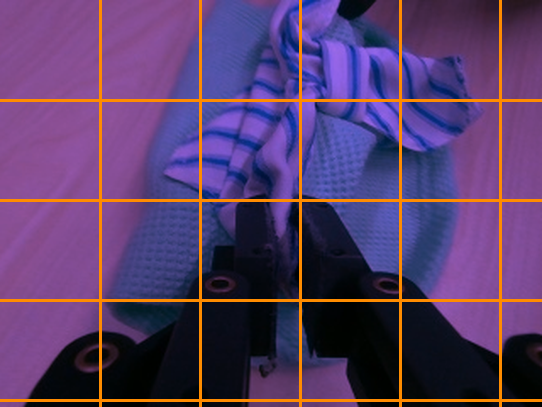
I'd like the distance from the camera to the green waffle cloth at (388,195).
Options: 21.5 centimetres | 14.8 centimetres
14.8 centimetres
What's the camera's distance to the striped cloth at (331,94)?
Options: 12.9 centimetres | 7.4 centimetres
12.9 centimetres
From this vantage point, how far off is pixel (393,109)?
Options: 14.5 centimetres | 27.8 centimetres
14.5 centimetres
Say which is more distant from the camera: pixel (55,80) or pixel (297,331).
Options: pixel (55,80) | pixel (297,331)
pixel (55,80)
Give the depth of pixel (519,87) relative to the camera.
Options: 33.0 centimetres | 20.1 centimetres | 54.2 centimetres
20.1 centimetres
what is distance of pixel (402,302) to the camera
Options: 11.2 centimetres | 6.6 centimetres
6.6 centimetres
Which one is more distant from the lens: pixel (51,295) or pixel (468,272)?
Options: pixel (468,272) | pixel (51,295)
pixel (468,272)
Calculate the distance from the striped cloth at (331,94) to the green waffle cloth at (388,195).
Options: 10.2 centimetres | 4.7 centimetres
4.7 centimetres
